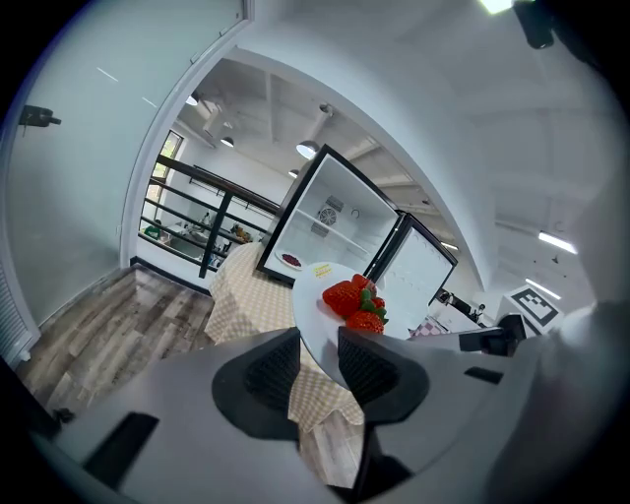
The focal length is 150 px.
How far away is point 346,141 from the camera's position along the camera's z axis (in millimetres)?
3365

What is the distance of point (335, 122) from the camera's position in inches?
111.90

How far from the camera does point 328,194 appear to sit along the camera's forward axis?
65.3 cm

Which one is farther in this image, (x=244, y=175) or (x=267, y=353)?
(x=244, y=175)

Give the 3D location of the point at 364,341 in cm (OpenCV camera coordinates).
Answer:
(3.1, 5.6, 8.4)

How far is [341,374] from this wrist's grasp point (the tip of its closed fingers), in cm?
4.6

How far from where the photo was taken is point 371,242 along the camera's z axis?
2.042 ft

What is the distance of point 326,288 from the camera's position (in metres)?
0.15

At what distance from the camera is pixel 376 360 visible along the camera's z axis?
6.6 cm

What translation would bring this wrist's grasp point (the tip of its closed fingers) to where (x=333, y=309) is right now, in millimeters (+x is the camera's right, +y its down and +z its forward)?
(8, 2, 29)

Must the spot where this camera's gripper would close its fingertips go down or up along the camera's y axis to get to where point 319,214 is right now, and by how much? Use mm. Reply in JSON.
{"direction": "up", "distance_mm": 231}

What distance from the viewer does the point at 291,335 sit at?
3.72 inches

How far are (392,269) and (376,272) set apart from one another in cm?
7.2

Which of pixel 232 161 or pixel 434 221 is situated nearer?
pixel 434 221

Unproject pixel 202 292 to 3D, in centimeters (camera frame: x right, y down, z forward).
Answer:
(-104.0, 36.7, 113.8)

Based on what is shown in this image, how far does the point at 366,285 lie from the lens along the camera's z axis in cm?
15.1

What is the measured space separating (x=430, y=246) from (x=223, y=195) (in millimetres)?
1409

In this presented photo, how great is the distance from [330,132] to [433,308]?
14.388 feet

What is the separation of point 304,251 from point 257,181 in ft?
17.57

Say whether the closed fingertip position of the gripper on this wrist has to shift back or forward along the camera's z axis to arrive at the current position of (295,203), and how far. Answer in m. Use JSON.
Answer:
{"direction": "forward", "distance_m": 0.325}

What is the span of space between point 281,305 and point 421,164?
194.3cm

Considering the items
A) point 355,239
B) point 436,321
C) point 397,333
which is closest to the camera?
point 397,333

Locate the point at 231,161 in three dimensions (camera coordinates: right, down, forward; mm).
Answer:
(-3008, -3241, 4394)

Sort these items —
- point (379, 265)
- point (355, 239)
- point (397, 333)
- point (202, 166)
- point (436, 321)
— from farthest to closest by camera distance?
point (202, 166) > point (436, 321) > point (355, 239) > point (379, 265) > point (397, 333)

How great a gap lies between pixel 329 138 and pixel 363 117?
10.234ft

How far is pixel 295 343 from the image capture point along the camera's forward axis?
0.10m

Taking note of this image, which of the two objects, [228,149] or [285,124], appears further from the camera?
[228,149]
